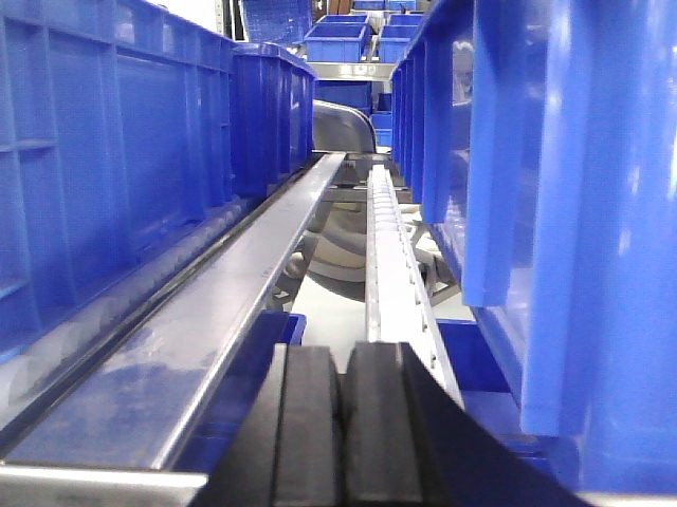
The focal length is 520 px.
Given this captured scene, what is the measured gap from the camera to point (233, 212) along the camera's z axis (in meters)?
0.523

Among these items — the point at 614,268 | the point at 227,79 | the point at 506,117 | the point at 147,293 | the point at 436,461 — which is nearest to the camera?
the point at 436,461

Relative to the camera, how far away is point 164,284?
343 mm

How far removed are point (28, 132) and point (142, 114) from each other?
0.387 feet

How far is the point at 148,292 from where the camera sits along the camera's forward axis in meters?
0.327

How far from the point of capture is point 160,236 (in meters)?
0.392

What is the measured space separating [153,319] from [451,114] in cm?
23.8

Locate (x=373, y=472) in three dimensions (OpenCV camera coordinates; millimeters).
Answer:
(5, 32, 70)

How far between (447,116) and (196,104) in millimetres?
211

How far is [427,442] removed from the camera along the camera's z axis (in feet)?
0.244

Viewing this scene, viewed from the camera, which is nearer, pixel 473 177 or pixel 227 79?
pixel 473 177

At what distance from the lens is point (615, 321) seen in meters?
0.151

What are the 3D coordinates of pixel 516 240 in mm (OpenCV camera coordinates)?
(81, 2, 234)

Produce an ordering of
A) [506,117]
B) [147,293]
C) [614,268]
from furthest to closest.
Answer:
[147,293]
[506,117]
[614,268]

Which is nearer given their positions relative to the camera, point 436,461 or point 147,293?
point 436,461

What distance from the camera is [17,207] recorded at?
0.229m

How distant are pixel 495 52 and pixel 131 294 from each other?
0.241 m

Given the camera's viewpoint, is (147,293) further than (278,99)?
No

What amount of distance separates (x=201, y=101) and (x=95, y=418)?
32.3cm

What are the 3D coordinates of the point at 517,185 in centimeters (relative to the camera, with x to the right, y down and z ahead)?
(7.9, -2.2, 22.8)

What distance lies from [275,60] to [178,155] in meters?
0.262

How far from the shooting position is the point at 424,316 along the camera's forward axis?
0.327 m

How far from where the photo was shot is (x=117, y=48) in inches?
11.66
